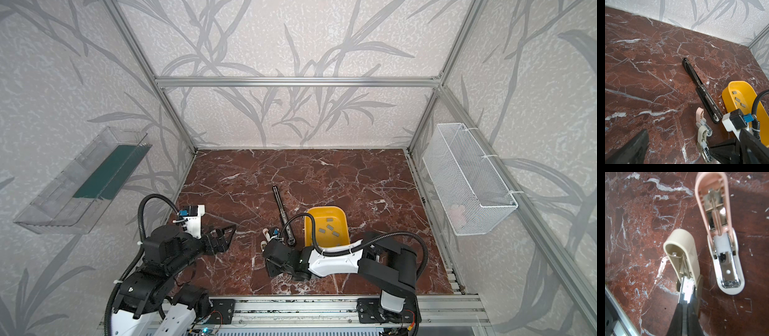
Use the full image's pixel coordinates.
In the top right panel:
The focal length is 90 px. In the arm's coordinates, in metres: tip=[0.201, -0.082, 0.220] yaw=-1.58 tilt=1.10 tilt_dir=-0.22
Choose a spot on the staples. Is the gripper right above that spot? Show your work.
Staples: at (737, 99)
Going straight down, the gripper lands at: (662, 143)
Offset right in the picture ≈ 0.324 m
Offset up in the picture ≈ 0.170 m
Picture right, in the arm's axes = (cos(yaw), sin(yaw)) = (cos(-1.58), sin(-1.58)) = (-0.009, -1.000)
Picture up, in the arm's axes = (-sin(yaw), cos(yaw)) = (1.000, -0.009)
Move = offset right × picture right + offset up × picture up = 0.324 × (-0.009, -1.000) + 0.170 × (1.000, -0.009) = (0.167, -0.326) m
Goal = tip + move = (0.201, -0.082) + (0.167, -0.326) = (0.368, -0.408) m
Distance to move = √(0.167² + (-0.326)²) = 0.366 m
Lined up (within 0.02 m)? 0.366 ≥ 0.02, so no
